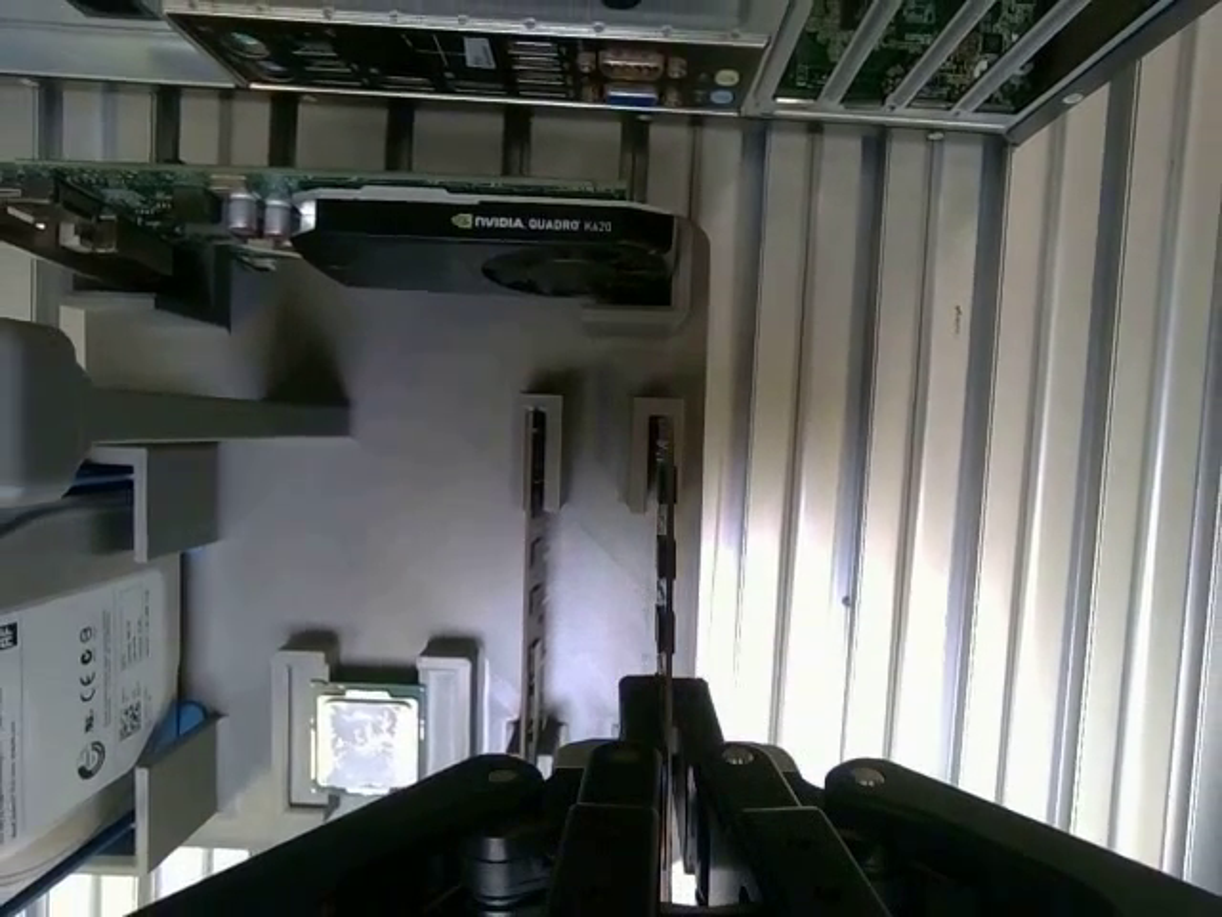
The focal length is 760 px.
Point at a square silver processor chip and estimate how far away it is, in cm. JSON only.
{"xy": [367, 726], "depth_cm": 24.2}
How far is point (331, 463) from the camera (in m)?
0.25
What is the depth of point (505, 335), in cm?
24.4
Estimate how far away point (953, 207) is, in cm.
24.7
